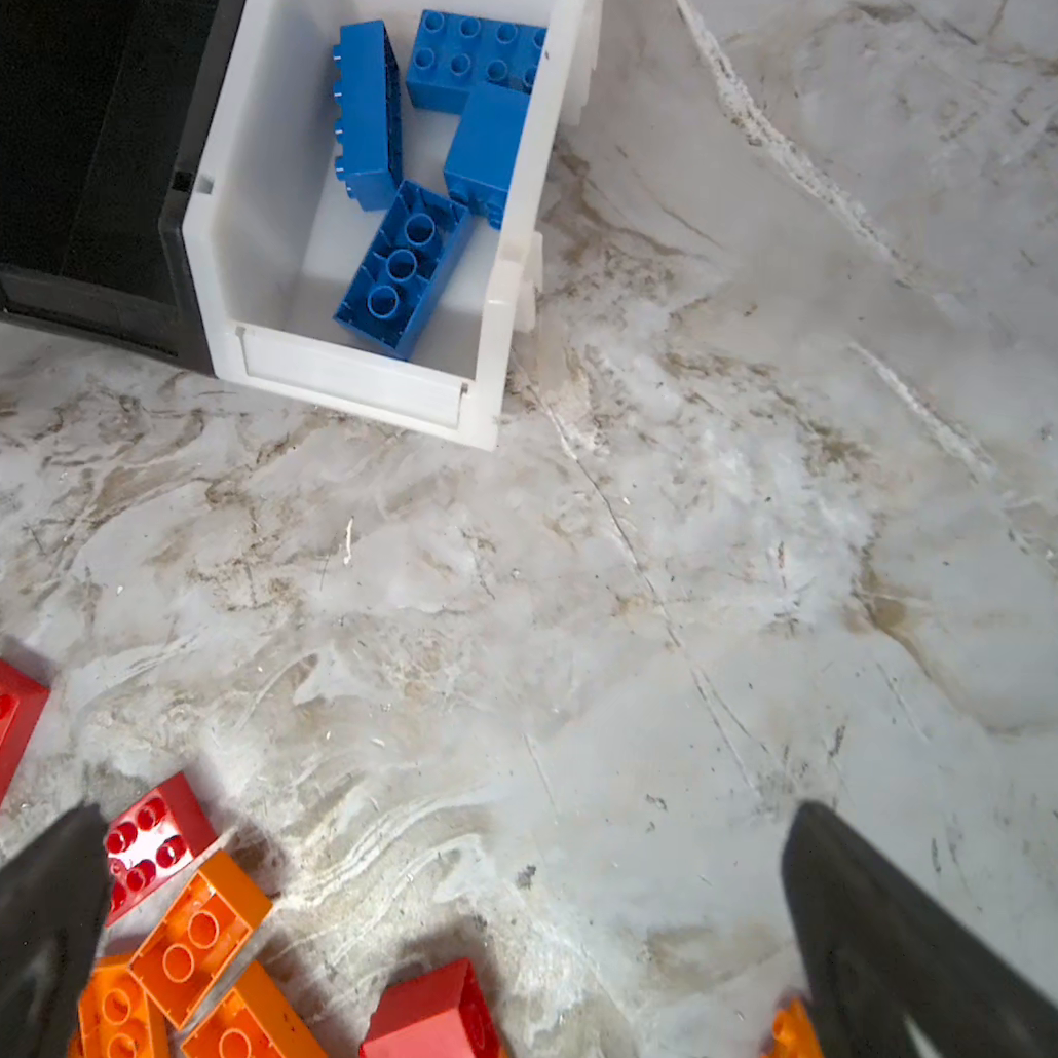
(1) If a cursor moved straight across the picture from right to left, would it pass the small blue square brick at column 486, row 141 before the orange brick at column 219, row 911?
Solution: yes
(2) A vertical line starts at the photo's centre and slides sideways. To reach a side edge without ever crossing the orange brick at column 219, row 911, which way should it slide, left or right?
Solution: right
